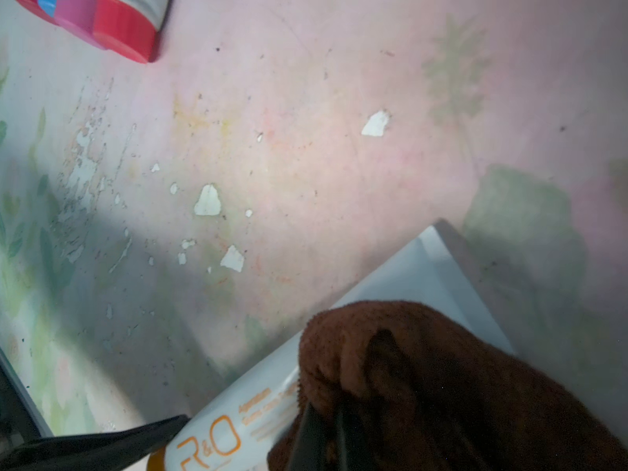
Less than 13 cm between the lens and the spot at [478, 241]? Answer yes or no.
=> Yes
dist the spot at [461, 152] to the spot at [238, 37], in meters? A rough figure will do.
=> 0.13 m
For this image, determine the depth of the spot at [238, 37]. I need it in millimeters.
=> 147 mm
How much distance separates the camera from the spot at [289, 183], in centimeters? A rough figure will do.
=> 13 cm
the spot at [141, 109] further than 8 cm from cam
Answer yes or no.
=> Yes
